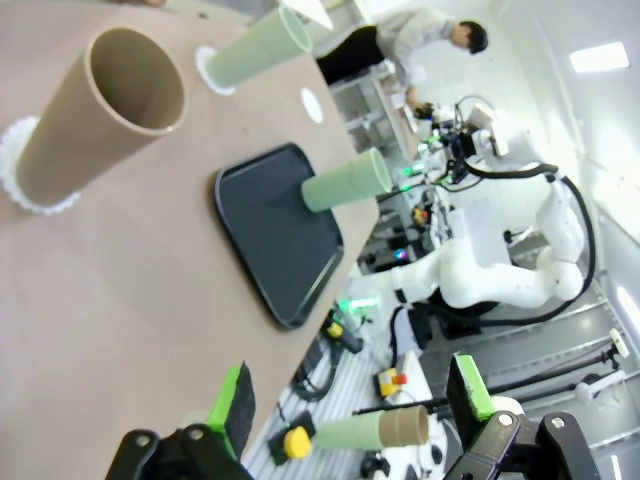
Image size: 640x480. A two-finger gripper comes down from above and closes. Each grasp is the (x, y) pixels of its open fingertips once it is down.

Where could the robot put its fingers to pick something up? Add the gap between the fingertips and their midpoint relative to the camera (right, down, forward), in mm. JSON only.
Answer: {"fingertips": [[232, 270], [249, 252]], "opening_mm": 52, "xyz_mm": [-105, 19, 489]}

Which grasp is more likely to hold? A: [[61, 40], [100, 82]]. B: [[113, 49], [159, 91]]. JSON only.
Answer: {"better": "A", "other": "finger_hits_object"}

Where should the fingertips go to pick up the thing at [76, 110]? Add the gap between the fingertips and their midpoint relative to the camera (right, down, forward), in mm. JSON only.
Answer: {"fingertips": [[51, 82], [151, 160]], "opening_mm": 90, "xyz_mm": [-137, -79, 195]}

